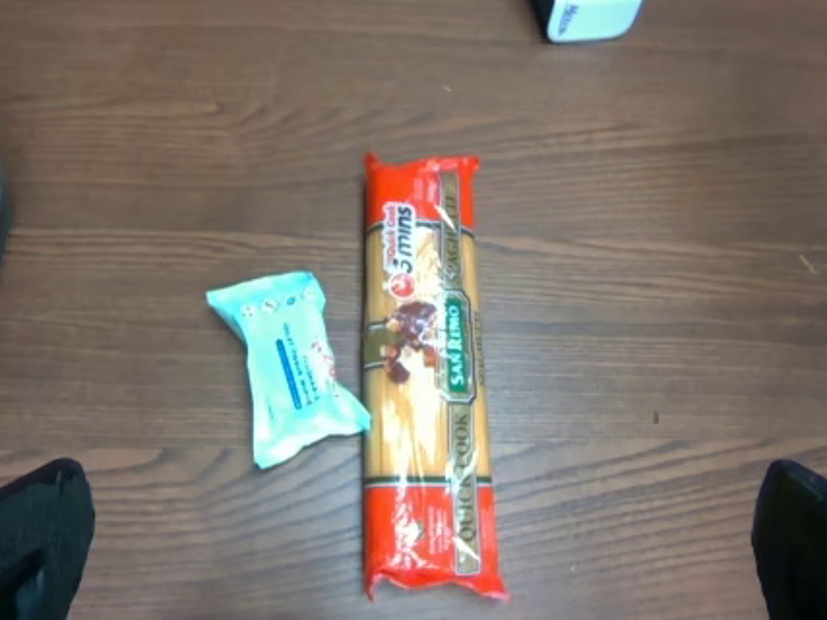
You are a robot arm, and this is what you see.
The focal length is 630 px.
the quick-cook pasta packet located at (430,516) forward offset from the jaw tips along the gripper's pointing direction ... 21 centimeters
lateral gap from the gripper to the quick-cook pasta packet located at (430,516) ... right: 1 centimeter
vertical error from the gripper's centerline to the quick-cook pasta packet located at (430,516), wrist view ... down: 23 centimeters
